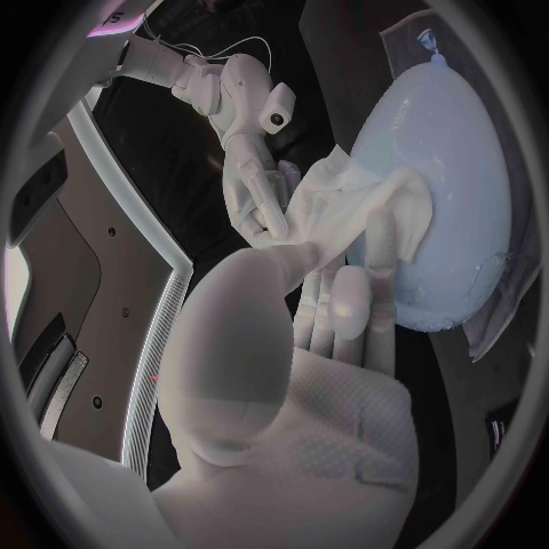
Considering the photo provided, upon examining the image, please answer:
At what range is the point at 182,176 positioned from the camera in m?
0.986

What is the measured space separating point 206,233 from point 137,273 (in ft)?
2.270

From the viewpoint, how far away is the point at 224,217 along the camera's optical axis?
3.961 ft

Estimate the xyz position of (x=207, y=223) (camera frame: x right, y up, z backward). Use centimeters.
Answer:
(-60.7, 36.9, -126.4)

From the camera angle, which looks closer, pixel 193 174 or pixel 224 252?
pixel 193 174

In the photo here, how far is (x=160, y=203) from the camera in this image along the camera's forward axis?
1.133 m

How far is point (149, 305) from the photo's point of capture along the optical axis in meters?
1.082

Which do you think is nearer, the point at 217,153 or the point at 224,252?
the point at 217,153

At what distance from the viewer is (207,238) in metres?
1.373

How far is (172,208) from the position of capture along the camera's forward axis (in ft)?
3.844

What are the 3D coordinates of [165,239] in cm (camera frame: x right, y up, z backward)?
(-109.1, 28.5, -128.3)

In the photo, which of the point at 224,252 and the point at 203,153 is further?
the point at 224,252

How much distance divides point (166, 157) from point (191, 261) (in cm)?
90.4

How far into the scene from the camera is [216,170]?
96.7 cm

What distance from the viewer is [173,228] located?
1315mm

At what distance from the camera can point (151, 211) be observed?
1153mm

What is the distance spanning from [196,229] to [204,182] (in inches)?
16.21

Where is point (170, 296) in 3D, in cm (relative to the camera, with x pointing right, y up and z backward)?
(-100.8, -16.0, -128.3)

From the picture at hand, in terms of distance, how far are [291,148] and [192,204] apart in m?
0.862

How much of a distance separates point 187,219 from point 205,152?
55.0 centimetres

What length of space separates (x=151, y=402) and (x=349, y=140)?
173.7cm
